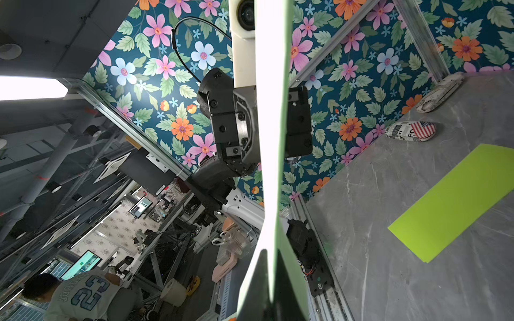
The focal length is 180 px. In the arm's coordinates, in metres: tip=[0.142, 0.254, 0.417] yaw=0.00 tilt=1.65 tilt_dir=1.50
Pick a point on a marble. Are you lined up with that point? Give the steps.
Marble: pixel (395, 288)
Going straight down, the gripper lands: below the picture
Error right in the picture ≈ 0.002 m
Error up in the picture ≈ 0.197 m
Picture right, in the arm's axes = (cos(yaw), sin(yaw)) = (cos(0.00), sin(0.00)) = (1.000, 0.000)
Picture up, in the arm's axes = (-sin(yaw), cos(yaw)) = (0.000, 1.000)
Move = error right × picture right + error up × picture up = 0.002 × (1.000, 0.000) + 0.197 × (0.000, 1.000) = (0.002, 0.197) m
New position = tip + move = (0.142, 0.254) + (0.002, 0.197) = (0.144, 0.451) m
Length of the move = √(0.002² + 0.197²) = 0.197 m
Lined up (within 0.02 m)? 0.197 ≥ 0.02, so no
